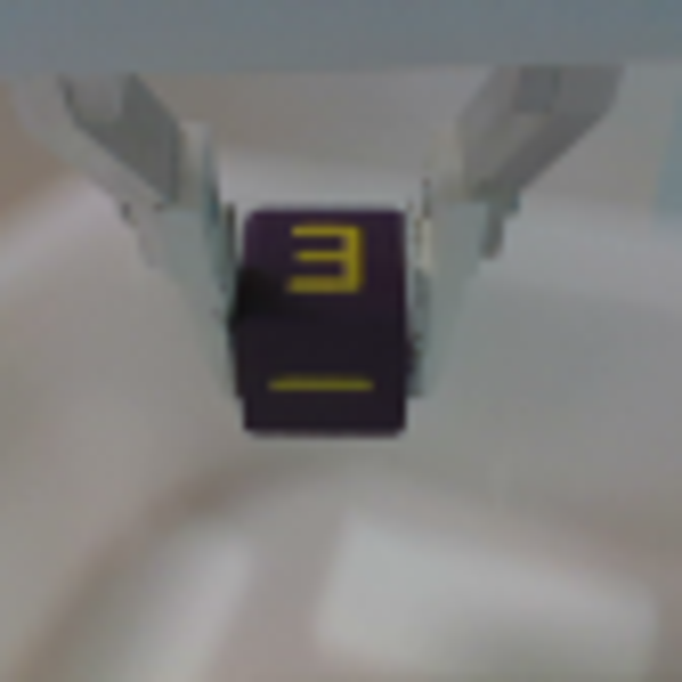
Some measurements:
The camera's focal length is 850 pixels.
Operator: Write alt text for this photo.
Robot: A dark purple cube with yellow markings held between two pale gripper fingers.
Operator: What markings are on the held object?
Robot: It has a yellow 3 on its upper face and a yellow line on the face below.
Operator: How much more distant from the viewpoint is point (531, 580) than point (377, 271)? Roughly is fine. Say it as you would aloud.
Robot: seventy millimetres
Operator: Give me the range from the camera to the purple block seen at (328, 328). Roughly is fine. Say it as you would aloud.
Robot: one hundred sixty-eight millimetres
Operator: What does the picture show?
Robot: A gripper with two light grey fingers holds a small dark purple cube marked in yellow, above a blurry, pale background.
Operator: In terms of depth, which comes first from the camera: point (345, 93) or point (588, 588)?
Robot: point (588, 588)
